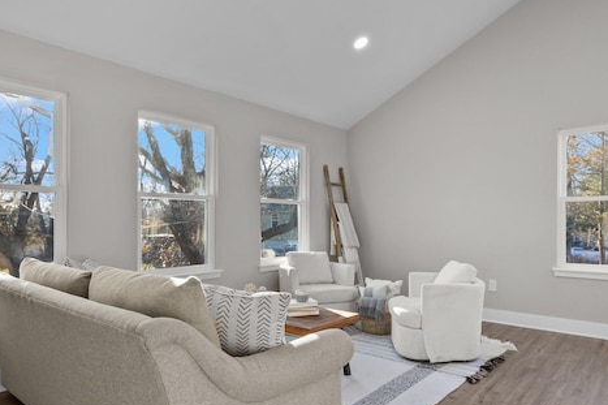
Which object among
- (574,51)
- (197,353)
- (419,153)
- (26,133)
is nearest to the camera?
(197,353)

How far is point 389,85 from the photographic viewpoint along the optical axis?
5709 mm

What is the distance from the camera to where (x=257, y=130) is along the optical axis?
5.03m

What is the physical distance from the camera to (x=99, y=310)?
1.65 metres

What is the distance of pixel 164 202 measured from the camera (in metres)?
4.15

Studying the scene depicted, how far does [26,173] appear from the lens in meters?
3.21

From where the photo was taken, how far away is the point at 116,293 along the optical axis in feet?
6.09

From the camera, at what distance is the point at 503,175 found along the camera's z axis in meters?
5.08

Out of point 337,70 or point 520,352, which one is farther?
point 337,70

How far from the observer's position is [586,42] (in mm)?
4665

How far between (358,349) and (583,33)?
401 cm

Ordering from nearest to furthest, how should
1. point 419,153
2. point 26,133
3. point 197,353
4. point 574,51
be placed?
point 197,353
point 26,133
point 574,51
point 419,153

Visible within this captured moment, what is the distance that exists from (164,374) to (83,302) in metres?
0.62

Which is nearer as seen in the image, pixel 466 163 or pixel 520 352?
pixel 520 352

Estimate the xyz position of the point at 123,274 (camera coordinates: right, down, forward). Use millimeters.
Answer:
(-836, 331, 1947)

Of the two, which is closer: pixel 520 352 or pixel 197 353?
pixel 197 353

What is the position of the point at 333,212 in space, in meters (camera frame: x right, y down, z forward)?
(0.40, 0.15, 5.94)

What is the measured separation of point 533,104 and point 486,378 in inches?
124

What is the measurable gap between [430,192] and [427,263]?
0.92 meters

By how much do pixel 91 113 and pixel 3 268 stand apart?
4.49 feet

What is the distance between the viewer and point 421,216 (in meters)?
5.66

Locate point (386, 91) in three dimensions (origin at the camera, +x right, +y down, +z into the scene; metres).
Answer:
(1.08, -1.45, 5.82)

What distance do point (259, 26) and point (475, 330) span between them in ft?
10.6
